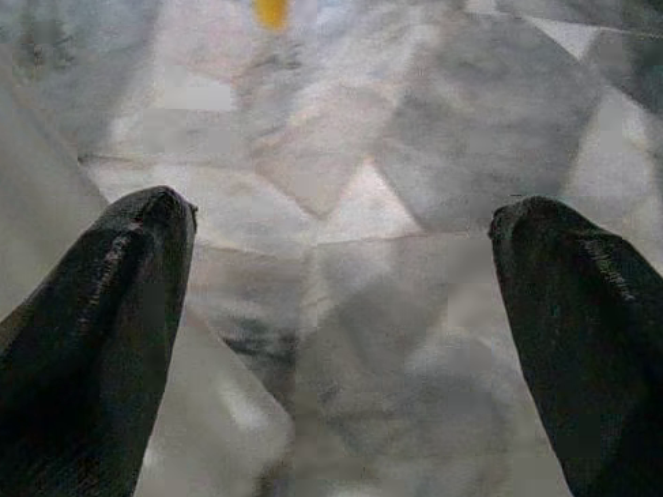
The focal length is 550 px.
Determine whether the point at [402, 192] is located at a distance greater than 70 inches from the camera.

No

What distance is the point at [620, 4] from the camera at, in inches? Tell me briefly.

Roughly 41.0 inches from the viewpoint.

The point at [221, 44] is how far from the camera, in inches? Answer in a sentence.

I'd say 41.8 inches.

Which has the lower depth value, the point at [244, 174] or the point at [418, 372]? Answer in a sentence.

That's the point at [418, 372].

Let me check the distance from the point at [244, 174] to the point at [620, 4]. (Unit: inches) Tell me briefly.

Roughly 31.2 inches.

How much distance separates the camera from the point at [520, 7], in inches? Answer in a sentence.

Its depth is about 41.6 inches.

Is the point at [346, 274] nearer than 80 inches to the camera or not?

Yes

